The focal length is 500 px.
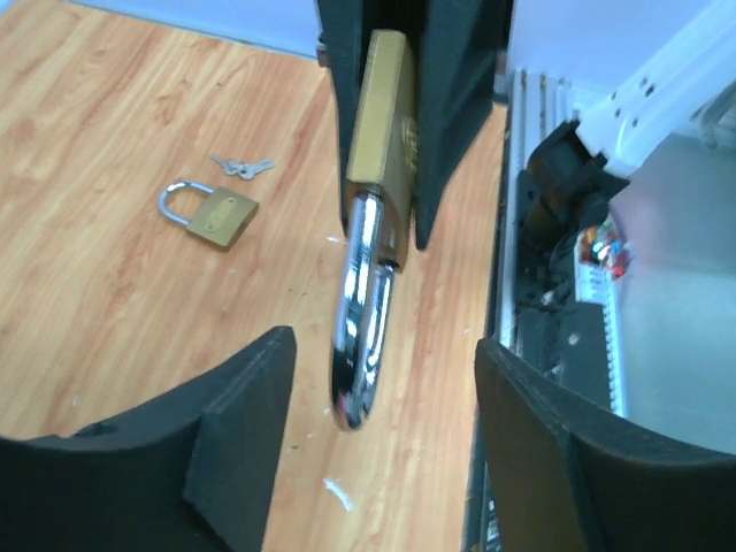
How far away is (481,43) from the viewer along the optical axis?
0.171 m

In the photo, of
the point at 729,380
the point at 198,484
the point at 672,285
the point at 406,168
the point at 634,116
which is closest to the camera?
the point at 198,484

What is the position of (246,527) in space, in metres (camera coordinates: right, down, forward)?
(-0.025, 0.051, 0.101)

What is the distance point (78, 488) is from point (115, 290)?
494 mm

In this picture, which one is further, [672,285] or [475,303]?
[672,285]

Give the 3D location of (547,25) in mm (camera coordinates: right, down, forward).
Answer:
(254, -353, 692)

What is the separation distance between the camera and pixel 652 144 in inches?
16.77

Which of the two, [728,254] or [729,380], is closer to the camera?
[729,380]

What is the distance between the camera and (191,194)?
1.846ft

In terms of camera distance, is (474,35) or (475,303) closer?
(474,35)

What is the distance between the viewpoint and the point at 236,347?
1.562 feet

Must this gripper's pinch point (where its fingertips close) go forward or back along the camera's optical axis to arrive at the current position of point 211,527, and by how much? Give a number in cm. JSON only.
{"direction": "back", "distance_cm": 6.8}

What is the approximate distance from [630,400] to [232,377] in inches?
19.48

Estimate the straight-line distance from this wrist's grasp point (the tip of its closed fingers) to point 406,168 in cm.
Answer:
5.3

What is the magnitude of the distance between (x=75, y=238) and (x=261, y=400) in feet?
1.640

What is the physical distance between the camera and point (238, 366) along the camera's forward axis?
109mm

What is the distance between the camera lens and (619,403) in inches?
19.04

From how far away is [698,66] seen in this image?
381mm

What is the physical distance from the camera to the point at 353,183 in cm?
12.8

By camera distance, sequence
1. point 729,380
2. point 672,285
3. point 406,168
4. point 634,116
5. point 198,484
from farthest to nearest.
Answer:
point 672,285
point 729,380
point 634,116
point 406,168
point 198,484

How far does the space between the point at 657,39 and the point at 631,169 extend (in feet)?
1.178

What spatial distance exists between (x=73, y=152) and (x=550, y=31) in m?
0.643

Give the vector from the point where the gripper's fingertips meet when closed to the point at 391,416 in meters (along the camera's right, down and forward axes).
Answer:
(0.018, 0.110, 0.308)

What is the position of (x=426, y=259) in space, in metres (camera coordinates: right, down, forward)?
(0.065, -0.018, 0.553)

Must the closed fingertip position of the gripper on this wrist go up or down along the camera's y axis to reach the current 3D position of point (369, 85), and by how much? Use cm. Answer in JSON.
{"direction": "up", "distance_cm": 7.3}

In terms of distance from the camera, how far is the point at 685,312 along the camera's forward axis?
1.810 feet

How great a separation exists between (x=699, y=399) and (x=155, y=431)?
1.887ft
